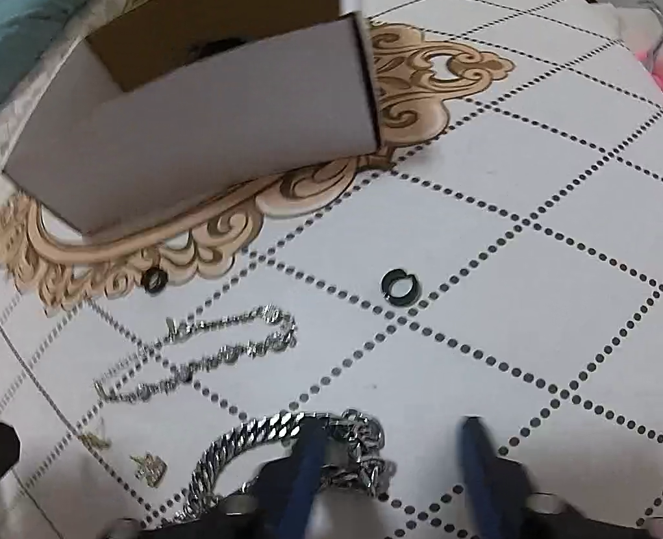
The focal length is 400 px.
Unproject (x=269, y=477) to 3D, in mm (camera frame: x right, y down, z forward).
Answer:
(-16, 49, 86)

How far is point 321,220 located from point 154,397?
0.10m

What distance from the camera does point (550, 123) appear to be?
0.16 m

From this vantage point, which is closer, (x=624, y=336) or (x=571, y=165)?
(x=624, y=336)

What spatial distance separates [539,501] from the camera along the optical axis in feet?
0.22

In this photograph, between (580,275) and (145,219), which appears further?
(145,219)

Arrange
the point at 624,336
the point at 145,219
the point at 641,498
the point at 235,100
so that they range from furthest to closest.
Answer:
the point at 145,219
the point at 235,100
the point at 624,336
the point at 641,498

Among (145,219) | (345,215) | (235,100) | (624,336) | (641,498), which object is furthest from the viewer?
(145,219)

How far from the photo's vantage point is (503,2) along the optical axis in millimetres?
214

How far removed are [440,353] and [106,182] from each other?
16.8 centimetres

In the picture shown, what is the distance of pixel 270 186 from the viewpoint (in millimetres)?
179

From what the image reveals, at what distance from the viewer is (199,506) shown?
12.5 centimetres

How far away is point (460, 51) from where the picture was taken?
7.66 inches

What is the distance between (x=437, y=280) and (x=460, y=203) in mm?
35

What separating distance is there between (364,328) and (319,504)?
0.208ft

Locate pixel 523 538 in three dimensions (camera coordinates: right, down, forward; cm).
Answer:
(3.7, 5.3, 6.0)

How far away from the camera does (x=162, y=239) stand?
18.3 cm

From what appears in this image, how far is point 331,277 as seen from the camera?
0.496ft

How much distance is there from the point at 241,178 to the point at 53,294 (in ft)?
0.44

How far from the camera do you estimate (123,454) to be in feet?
0.47

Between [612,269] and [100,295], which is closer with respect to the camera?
[612,269]

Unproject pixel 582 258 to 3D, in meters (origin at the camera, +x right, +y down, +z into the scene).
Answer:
(0.094, -0.007, 0.130)

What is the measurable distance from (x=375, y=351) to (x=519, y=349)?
0.05m
